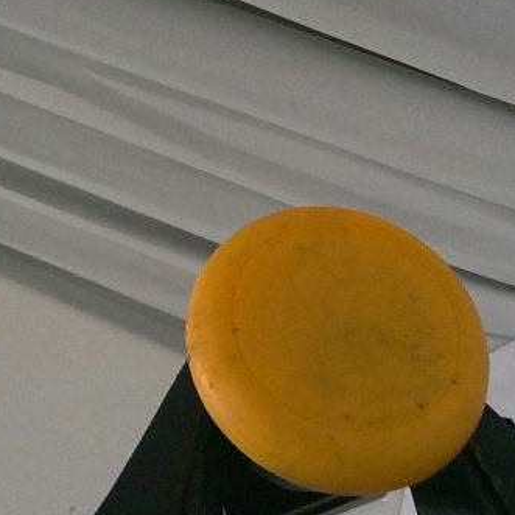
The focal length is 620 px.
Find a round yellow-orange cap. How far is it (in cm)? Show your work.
Location: (336, 347)
Edges: (189, 350), (486, 350)
Span in pixels = 486 − 189 = 297 px
Physical span ≈ 3.6 cm
Depth = focal length × physical span / span in pixels = 620 × 3.6 / 297 = 7.5 cm
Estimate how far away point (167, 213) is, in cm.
65.0
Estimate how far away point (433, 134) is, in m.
0.46
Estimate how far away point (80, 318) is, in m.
0.84
